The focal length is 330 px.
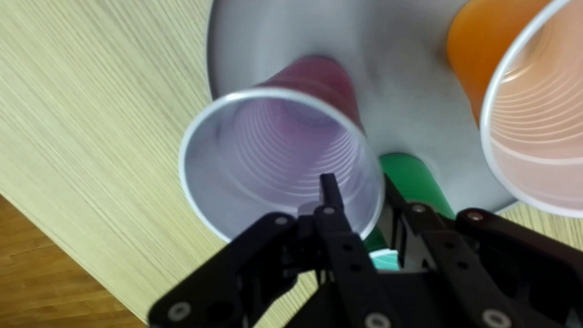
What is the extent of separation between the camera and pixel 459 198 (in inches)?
10.54

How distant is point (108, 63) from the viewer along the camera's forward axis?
0.27 metres

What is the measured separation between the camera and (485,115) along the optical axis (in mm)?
112

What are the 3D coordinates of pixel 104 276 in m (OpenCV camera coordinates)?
(-0.243, 0.148, 0.424)

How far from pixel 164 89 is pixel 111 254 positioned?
0.24m

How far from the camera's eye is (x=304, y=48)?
230mm

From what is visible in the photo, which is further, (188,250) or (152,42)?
(188,250)

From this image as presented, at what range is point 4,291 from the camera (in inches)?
77.06

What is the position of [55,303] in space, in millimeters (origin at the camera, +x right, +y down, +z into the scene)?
(-1389, 833, 1931)

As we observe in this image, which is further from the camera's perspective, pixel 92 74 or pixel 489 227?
pixel 92 74

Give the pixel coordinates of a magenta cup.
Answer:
(314, 79)

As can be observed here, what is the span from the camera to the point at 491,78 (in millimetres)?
107

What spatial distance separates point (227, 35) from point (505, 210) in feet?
0.85

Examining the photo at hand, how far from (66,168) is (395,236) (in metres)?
0.34

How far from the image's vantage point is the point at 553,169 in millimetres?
145

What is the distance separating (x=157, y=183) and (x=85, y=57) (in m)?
0.12

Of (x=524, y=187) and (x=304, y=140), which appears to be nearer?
(x=524, y=187)

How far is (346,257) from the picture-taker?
89 mm

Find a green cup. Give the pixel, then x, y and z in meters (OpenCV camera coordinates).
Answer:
[411, 180], at (0.078, 0.013, 0.220)
